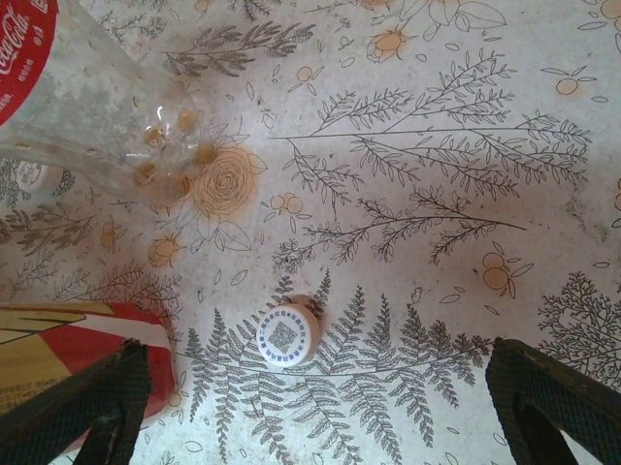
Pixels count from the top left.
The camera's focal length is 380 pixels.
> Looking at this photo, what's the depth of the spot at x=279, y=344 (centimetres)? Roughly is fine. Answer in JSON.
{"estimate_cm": 18}
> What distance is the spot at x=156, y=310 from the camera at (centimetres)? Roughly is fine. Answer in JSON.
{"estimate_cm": 22}
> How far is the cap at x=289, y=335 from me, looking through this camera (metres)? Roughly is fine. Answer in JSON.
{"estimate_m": 0.18}
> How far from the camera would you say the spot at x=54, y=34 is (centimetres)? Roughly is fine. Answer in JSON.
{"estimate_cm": 12}
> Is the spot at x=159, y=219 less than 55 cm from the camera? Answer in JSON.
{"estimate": true}
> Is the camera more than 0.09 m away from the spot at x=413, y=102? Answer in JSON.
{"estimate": true}
